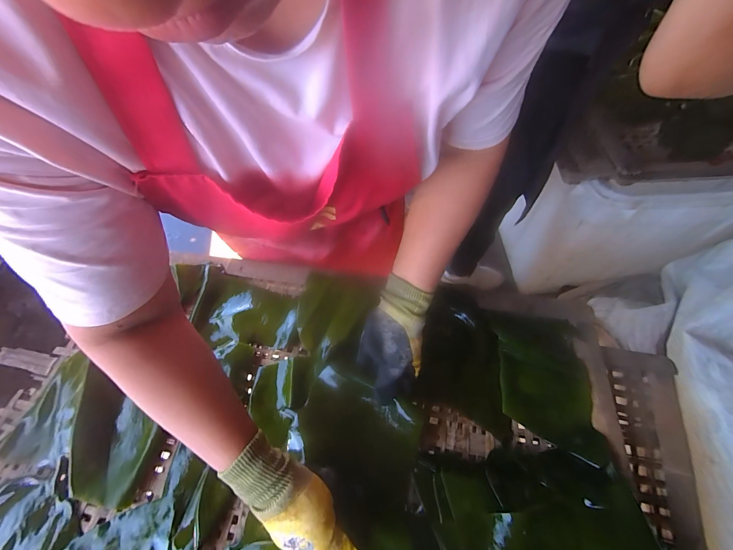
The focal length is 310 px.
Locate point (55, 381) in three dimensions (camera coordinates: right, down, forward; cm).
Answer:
(-48.0, 16.5, 48.6)

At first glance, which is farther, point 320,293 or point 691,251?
point 691,251

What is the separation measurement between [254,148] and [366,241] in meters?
0.45

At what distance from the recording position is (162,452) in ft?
1.46

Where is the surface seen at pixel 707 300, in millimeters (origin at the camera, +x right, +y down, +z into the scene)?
(719, 54, 662)

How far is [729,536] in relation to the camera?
42.7 centimetres

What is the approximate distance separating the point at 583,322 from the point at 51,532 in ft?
2.67

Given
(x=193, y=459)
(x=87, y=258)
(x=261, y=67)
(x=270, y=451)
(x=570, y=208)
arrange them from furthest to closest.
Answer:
(x=570, y=208), (x=193, y=459), (x=270, y=451), (x=87, y=258), (x=261, y=67)

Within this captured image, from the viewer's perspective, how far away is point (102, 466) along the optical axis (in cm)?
43.2

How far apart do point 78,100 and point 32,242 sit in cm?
10.1

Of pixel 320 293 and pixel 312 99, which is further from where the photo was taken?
pixel 320 293

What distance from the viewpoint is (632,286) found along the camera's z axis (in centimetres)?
100.8

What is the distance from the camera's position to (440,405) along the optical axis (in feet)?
1.60

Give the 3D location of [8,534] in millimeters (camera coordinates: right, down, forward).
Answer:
(-460, 333, 404)

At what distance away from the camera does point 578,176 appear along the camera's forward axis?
0.67 m

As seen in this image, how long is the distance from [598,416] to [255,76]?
0.56 metres

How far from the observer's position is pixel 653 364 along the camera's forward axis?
0.49 metres

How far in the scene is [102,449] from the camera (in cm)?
44.1

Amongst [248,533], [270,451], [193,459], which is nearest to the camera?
[270,451]

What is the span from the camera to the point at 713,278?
68.6 cm

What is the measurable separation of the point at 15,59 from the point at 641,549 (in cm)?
60.7

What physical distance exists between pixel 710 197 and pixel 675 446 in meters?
0.53

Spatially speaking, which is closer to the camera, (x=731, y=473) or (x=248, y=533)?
(x=248, y=533)
